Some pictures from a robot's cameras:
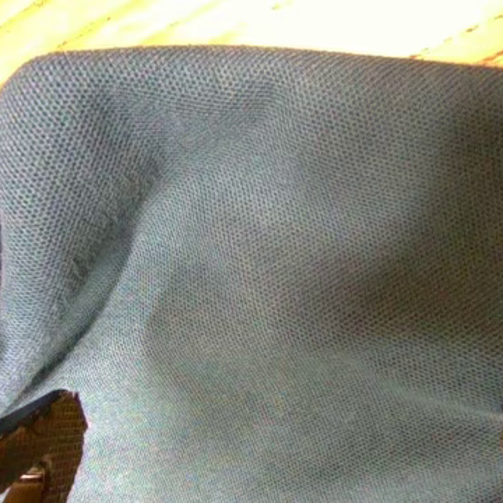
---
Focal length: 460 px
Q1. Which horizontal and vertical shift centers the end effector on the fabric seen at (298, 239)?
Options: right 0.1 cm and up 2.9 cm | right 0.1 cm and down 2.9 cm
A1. right 0.1 cm and up 2.9 cm

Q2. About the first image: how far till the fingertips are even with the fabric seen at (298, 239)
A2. 2.7 cm

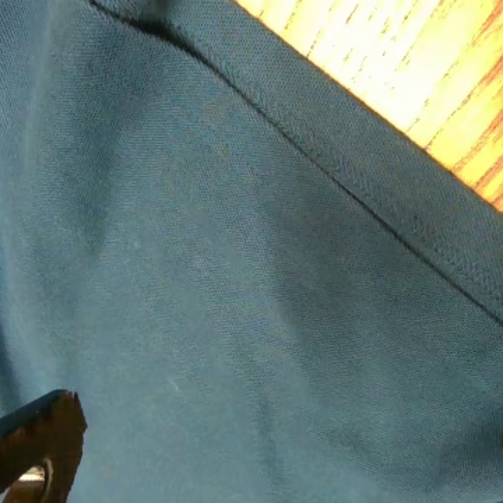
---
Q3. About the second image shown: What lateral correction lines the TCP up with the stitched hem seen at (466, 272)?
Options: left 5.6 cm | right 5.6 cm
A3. right 5.6 cm

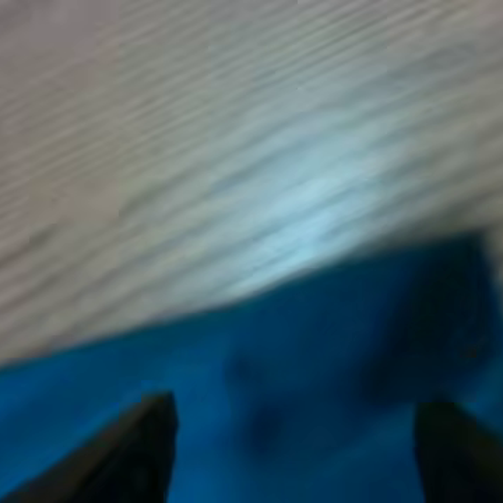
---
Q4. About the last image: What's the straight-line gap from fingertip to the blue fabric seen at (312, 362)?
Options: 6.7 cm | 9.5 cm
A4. 6.7 cm

